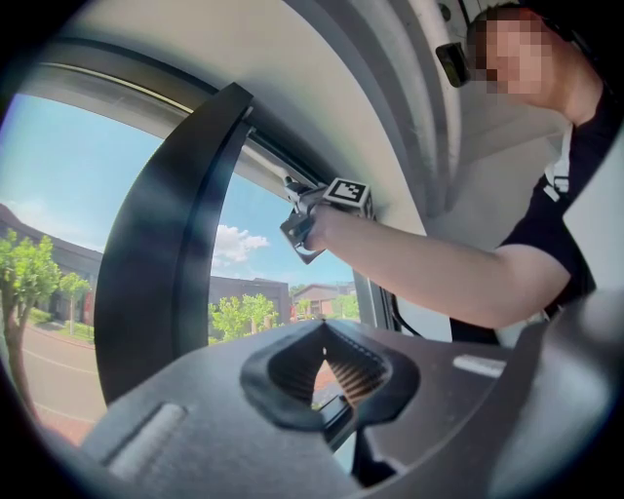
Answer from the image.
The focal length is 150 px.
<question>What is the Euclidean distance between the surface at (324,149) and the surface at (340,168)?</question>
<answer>11.9 cm.</answer>
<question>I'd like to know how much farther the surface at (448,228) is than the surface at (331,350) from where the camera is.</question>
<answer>122.2 cm.</answer>
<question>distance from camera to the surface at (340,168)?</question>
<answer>58.5 cm.</answer>
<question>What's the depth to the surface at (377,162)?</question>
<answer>55.8 cm.</answer>
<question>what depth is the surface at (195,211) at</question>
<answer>15.4 cm.</answer>
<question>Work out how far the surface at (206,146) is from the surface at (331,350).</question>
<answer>29.6 cm.</answer>
